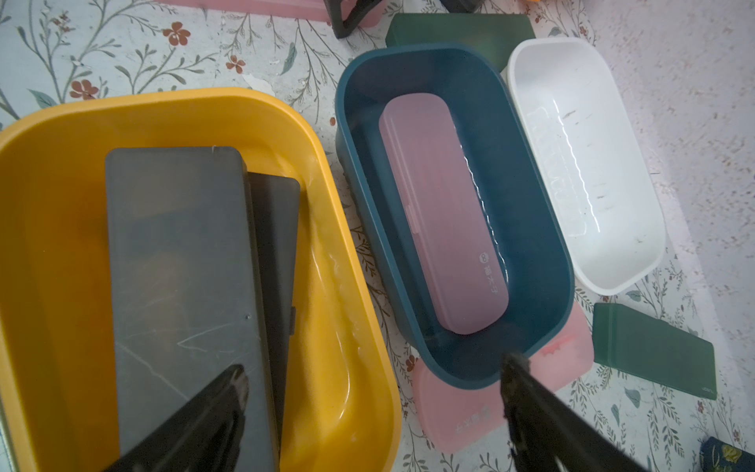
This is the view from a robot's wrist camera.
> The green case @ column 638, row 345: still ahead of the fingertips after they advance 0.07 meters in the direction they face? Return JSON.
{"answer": true}
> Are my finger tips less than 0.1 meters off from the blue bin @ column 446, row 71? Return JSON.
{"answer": false}
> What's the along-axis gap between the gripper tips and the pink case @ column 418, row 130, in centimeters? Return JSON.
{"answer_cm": 20.5}
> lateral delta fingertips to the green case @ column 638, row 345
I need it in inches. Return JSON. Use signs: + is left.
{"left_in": -12.4}
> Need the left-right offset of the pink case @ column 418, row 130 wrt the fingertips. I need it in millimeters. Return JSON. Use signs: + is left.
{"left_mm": -40}
